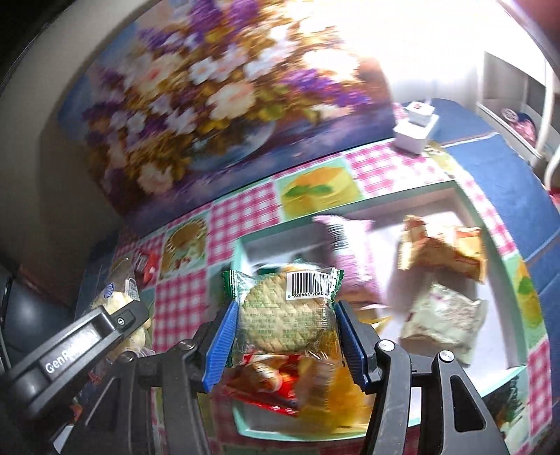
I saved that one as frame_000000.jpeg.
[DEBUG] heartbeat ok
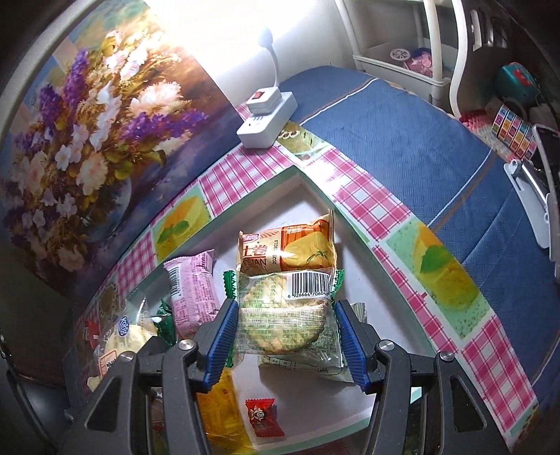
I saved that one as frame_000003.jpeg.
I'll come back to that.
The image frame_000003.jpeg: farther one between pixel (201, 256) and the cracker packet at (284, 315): Pixel (201, 256)
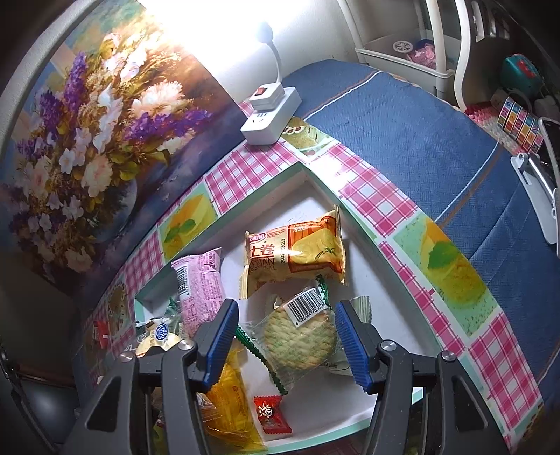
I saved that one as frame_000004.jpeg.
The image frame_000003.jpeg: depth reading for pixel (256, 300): 11.3 cm
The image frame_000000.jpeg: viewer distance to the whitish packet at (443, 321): 14.3 cm
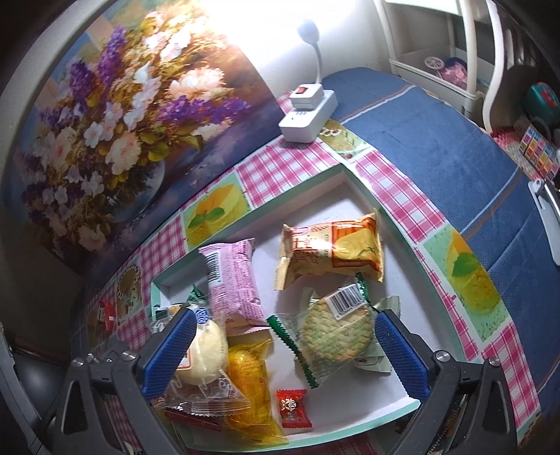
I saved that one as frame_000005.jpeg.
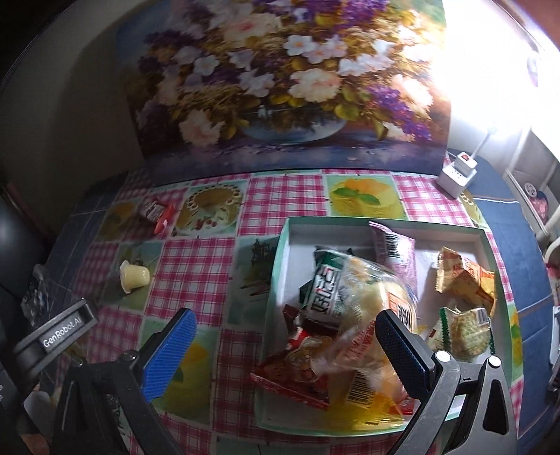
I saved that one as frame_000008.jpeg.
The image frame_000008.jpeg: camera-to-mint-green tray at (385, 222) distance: 24.0 cm
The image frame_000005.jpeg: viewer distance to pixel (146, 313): 28.7 cm
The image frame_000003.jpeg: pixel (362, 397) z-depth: 13.3 cm
